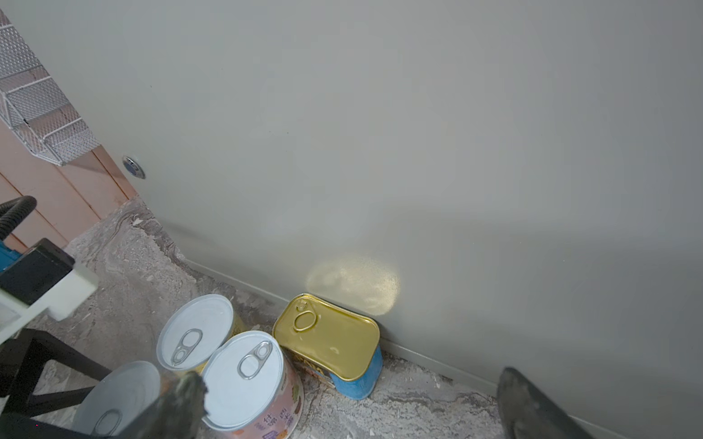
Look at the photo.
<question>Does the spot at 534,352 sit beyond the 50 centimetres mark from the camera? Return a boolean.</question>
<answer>False</answer>
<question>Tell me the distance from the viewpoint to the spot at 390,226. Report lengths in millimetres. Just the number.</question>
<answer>191</answer>
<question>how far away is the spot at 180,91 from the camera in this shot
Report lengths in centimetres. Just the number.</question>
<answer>20.5</answer>
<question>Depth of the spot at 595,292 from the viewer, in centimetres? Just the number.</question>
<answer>15.1</answer>
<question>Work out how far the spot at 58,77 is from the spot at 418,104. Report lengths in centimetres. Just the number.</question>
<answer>33.9</answer>
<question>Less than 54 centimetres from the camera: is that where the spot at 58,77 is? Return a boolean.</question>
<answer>True</answer>
